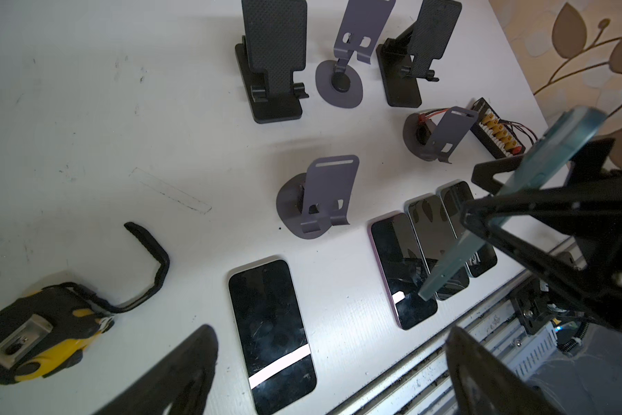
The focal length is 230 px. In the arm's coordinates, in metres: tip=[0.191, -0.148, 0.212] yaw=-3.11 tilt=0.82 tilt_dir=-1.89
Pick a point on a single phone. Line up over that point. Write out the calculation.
Single phone: at (270, 332)
Going straight down, the gripper lands at: (272, 303)
Offset right in the picture ≈ 0.000 m
Offset up in the picture ≈ -0.029 m
Picture right, in the arm's axes = (cos(yaw), sin(yaw)) = (cos(-3.11), sin(-3.11)) = (-1.000, -0.032)
Picture up, in the arm's axes = (-sin(yaw), cos(yaw)) = (0.032, -1.000)
Move = offset right × picture right + offset up × picture up = 0.000 × (-1.000, -0.032) + (-0.029) × (0.032, -1.000) = (-0.001, 0.029) m
Goal = tip + move = (0.191, -0.148) + (-0.001, 0.029) = (0.190, -0.119) m
Length of the move = √((-0.001)² + 0.029²) = 0.029 m
Lined up before moving (within 0.02 m)? 0.029 ≥ 0.02, so no
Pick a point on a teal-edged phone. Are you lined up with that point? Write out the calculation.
Teal-edged phone: at (539, 164)
Going straight down, the gripper lands at: (272, 303)
Offset right in the picture ≈ 0.098 m
Offset up in the picture ≈ 0.074 m
Picture right, in the arm's axes = (cos(yaw), sin(yaw)) = (cos(-3.11), sin(-3.11)) = (-1.000, -0.032)
Picture up, in the arm's axes = (-sin(yaw), cos(yaw)) = (0.032, -1.000)
Move = offset right × picture right + offset up × picture up = 0.098 × (-1.000, -0.032) + 0.074 × (0.032, -1.000) = (-0.096, -0.077) m
Goal = tip + move = (0.191, -0.148) + (-0.096, -0.077) = (0.095, -0.225) m
Length of the move = √((-0.096)² + (-0.077)²) = 0.123 m
Lined up (within 0.02 m)? 0.123 ≥ 0.02, so no
